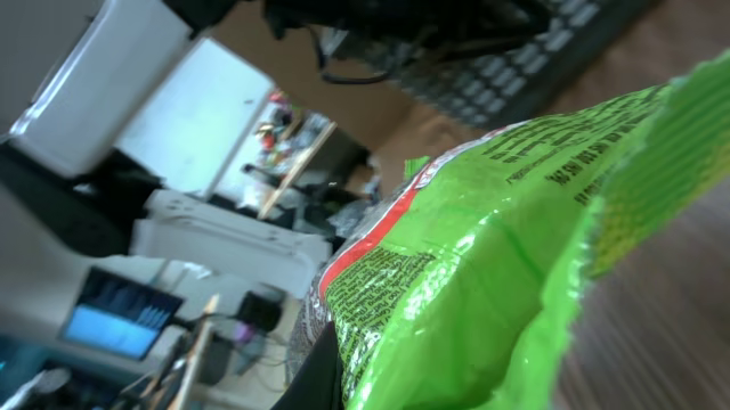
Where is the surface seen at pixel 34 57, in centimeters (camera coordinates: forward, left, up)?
(210.3, 187.3, 84.0)

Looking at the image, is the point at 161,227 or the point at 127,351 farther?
the point at 127,351

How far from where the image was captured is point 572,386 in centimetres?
30.7

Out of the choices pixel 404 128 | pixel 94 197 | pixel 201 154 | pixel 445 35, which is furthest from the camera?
pixel 201 154

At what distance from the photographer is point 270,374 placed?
2.504 meters

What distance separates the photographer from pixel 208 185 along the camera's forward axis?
2656 millimetres

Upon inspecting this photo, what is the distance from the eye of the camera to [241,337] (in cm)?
276.0

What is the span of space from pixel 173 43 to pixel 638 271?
0.406 metres

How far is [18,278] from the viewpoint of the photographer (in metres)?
2.643

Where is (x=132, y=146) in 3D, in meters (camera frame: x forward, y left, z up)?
(2.474, 1.540, 0.387)

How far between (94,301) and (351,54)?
170.6 centimetres

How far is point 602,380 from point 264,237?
1.072ft

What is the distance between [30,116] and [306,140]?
1.950 metres

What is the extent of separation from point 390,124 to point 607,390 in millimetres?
752

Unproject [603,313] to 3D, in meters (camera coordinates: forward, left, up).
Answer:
(0.314, -0.208, -0.094)

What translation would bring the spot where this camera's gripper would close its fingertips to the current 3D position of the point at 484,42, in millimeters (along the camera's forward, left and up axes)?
(181, -92, 156)

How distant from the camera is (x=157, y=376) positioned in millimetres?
1585

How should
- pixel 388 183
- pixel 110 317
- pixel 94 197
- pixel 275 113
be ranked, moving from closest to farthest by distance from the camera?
pixel 94 197 < pixel 388 183 < pixel 110 317 < pixel 275 113

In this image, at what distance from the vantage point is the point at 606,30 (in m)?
0.466

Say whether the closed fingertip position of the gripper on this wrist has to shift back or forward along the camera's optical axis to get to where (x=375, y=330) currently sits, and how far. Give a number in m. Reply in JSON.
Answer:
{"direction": "back", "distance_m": 0.029}

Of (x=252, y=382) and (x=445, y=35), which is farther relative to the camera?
(x=252, y=382)

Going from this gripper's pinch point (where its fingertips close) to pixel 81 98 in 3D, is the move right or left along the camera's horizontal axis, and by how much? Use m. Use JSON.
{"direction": "left", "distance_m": 0.212}

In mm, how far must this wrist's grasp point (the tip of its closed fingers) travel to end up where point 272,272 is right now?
314

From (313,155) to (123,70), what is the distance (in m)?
1.920

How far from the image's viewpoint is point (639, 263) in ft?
1.015

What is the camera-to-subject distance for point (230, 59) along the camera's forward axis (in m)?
2.397

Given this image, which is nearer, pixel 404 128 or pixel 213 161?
pixel 404 128
